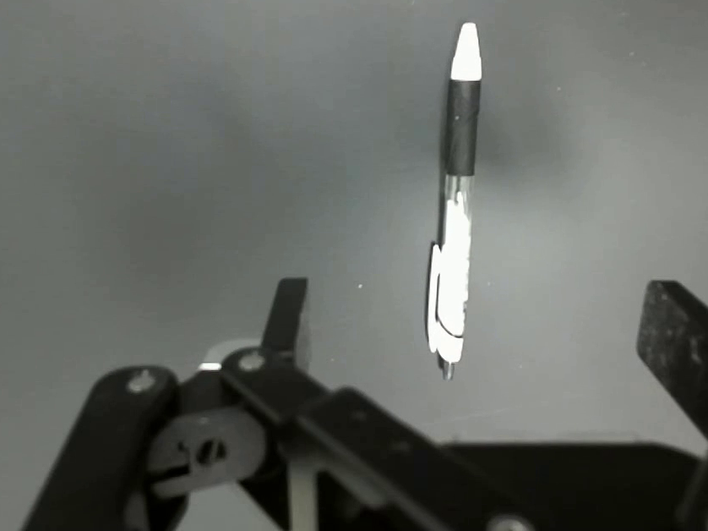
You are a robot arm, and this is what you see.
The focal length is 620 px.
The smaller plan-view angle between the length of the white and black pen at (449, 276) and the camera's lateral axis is 88 degrees.
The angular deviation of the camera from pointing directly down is 19 degrees.
